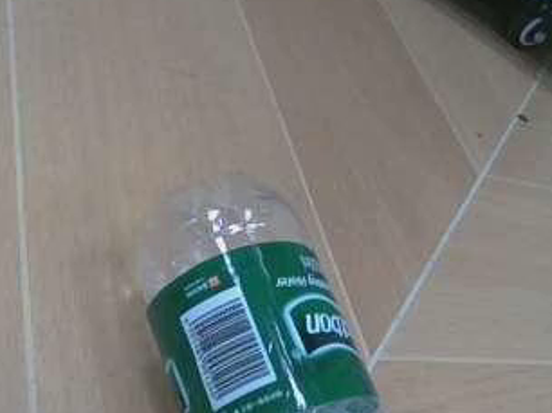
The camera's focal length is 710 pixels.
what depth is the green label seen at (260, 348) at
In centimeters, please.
Its depth is about 19.2 cm.

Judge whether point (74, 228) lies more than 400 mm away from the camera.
No.

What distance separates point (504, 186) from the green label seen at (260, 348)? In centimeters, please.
They're about 31.6 cm apart.

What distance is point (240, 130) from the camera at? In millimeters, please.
379 mm.

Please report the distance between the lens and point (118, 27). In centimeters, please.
39.4 cm.

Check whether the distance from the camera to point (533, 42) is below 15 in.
No.

